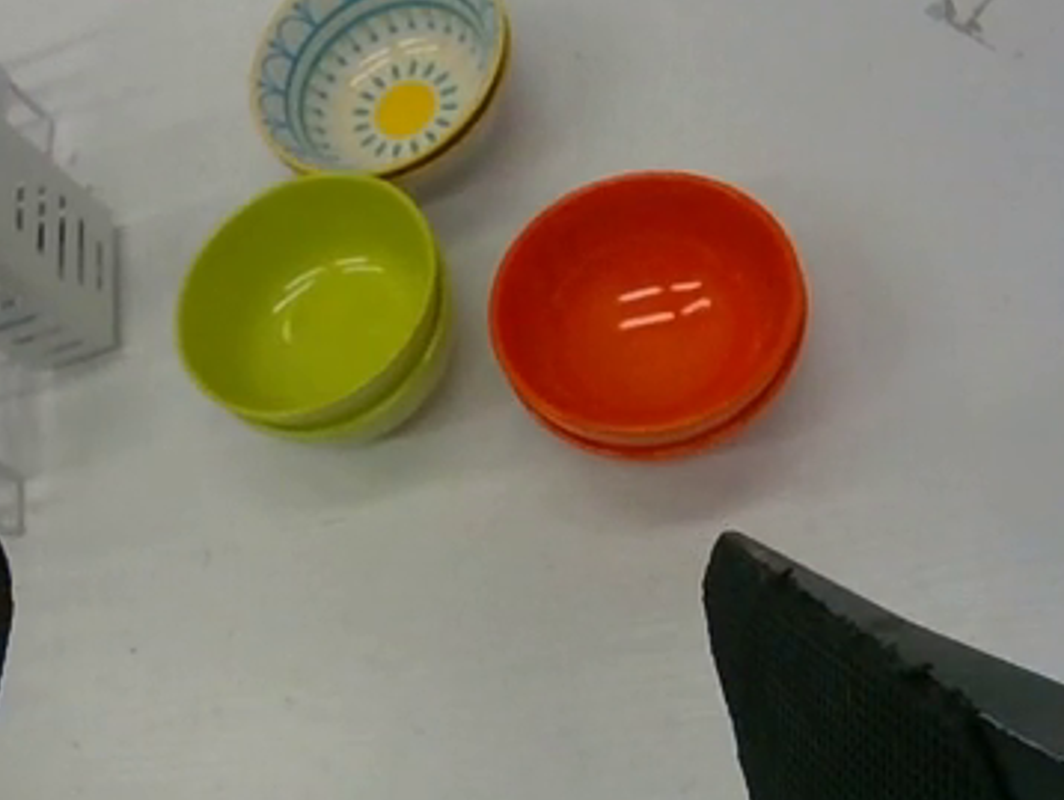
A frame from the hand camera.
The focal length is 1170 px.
Relative to the camera, the orange bowl @ 652,295 sits at a depth of 46.4 centimeters.
Width-wise, the orange bowl @ 652,295 comes in at 11.2 centimeters.
